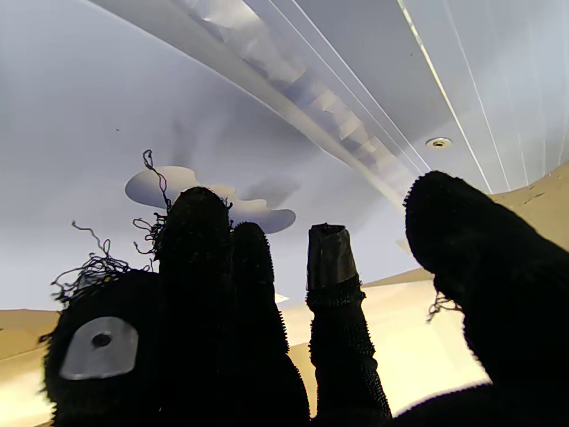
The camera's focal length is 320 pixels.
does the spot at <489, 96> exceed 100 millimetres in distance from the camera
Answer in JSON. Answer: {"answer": true}
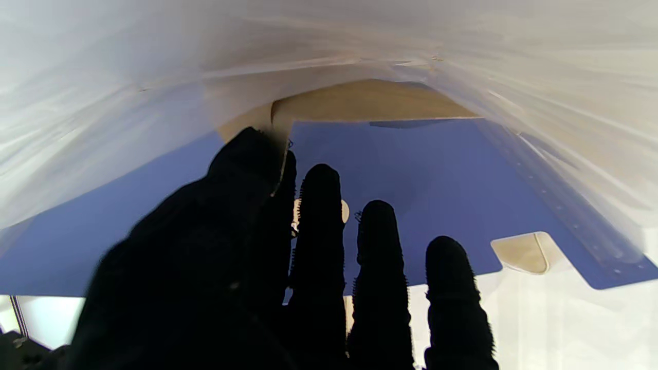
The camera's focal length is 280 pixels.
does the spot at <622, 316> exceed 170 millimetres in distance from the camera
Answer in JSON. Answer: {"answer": true}
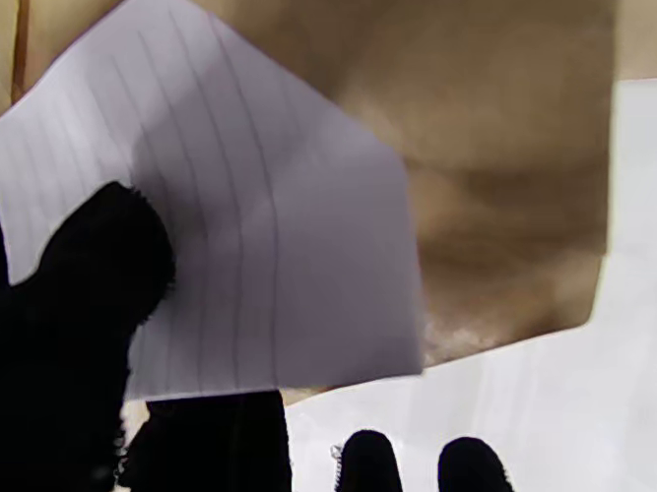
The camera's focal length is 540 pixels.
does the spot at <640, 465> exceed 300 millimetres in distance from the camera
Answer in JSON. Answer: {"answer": true}
